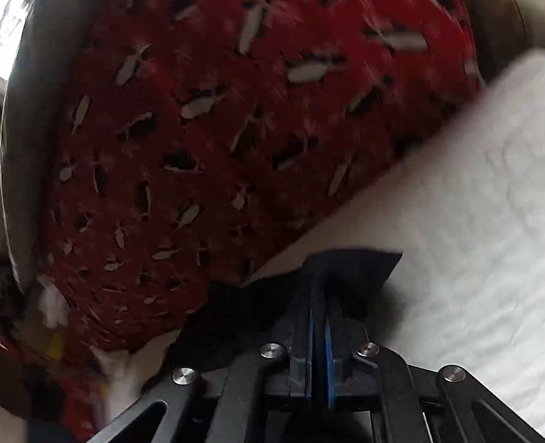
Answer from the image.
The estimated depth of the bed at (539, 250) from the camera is eight centimetres.
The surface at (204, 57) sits eighteen centimetres from the camera.
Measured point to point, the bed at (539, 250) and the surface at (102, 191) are thirty-six centimetres apart.
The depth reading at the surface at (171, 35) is sixteen centimetres.
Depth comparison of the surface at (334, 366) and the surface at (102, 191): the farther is the surface at (102, 191).
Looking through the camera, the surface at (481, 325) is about nine centimetres away.
